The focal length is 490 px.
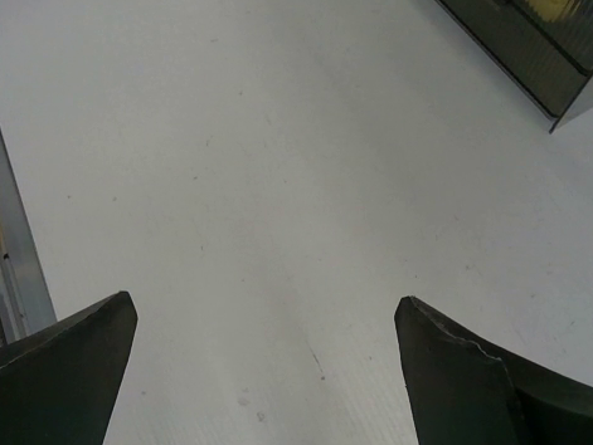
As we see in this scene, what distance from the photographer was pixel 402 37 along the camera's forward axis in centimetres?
45.2

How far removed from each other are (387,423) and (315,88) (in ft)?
0.900

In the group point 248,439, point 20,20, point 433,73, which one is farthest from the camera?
point 20,20

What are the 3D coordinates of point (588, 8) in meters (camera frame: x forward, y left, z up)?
(0.329, -0.189, 0.138)

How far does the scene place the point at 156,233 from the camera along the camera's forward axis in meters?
0.375

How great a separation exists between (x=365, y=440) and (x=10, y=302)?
27.5 centimetres

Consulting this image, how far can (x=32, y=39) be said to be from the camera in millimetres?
468

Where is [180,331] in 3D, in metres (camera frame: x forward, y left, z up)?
(0.341, 0.082, -0.077)

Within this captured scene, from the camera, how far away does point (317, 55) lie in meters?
0.445

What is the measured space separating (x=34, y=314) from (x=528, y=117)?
41.5 cm

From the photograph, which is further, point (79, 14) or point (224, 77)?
point (79, 14)

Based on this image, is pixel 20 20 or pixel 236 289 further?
pixel 20 20

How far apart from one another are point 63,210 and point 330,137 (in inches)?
8.72

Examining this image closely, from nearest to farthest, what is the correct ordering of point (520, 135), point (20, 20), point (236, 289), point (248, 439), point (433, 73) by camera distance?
point (248, 439) → point (236, 289) → point (520, 135) → point (433, 73) → point (20, 20)

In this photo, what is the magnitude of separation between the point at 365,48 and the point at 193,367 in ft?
1.014

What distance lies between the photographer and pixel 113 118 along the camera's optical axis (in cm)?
42.4

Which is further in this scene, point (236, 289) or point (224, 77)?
point (224, 77)

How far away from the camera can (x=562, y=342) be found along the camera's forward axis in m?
0.330

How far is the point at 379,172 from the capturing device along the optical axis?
392mm

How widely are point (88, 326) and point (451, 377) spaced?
8.3 cm

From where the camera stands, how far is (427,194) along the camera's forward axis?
0.382 metres

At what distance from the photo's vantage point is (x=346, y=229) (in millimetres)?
371

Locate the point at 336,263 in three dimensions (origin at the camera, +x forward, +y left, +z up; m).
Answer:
(0.360, -0.029, -0.030)
